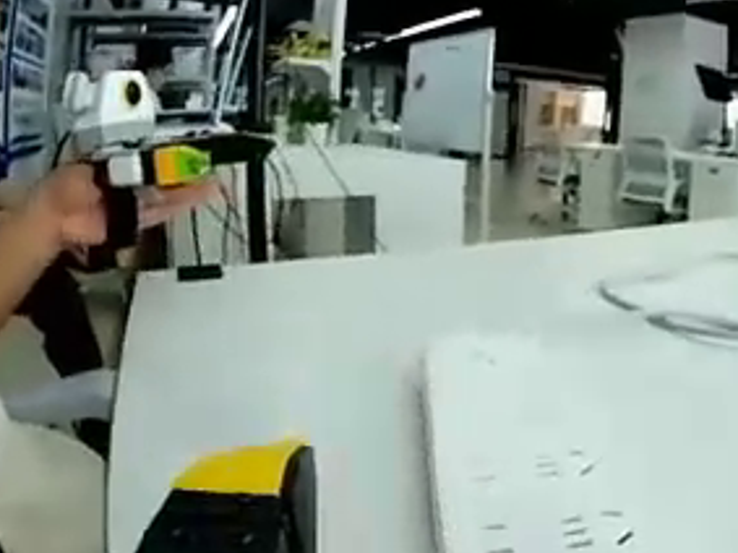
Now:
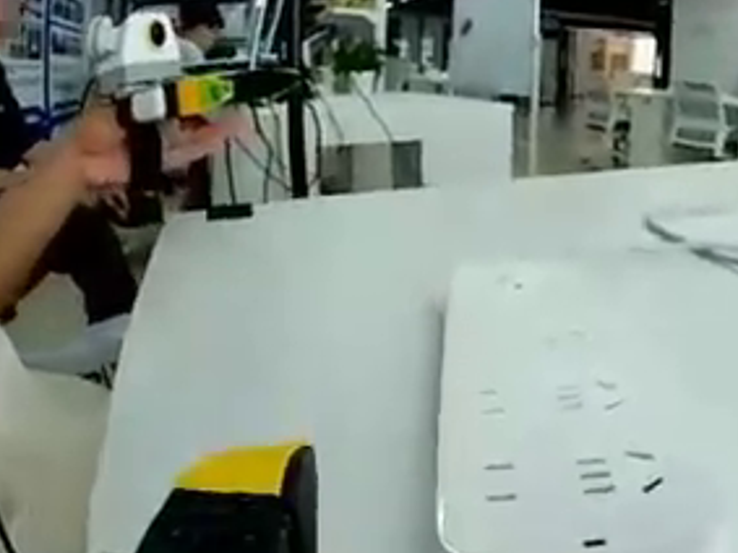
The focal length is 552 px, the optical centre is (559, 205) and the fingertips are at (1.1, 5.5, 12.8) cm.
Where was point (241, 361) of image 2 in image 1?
[232, 425]
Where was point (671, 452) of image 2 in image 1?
[639, 511]
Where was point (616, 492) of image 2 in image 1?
[594, 545]
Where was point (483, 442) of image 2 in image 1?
[475, 506]
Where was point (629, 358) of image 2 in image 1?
[596, 428]
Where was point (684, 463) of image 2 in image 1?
[651, 520]
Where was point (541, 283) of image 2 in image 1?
[511, 358]
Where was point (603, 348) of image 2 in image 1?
[573, 419]
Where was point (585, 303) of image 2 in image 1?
[552, 377]
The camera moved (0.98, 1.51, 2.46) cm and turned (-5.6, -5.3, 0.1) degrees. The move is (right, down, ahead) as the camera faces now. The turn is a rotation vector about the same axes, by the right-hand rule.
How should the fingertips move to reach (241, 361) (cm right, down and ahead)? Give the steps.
Match in image 1: (232, 425)
Lens distortion: too large to triangulate
Depth by eye ≈ 23.2 cm
Right of the camera ≈ -15.7 cm
Down from the camera ≈ 7.7 cm
From the fingertips = (right, down, depth) - fingertips = (-15.7, 7.7, 23.2) - (1.1, 5.5, 12.8) = (-16.8, 2.2, 10.4) cm
Between the fingers? no
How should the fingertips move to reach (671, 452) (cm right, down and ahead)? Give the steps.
Match in image 1: (639, 511)
Lens distortion: too large to triangulate
Depth by eye ≈ 14.1 cm
Right of the camera ≈ 3.1 cm
Down from the camera ≈ 6.9 cm
From the fingertips = (right, down, depth) - fingertips = (3.1, 6.9, 14.1) - (1.1, 5.5, 12.8) = (2.0, 1.4, 1.3) cm
Between the fingers? maybe
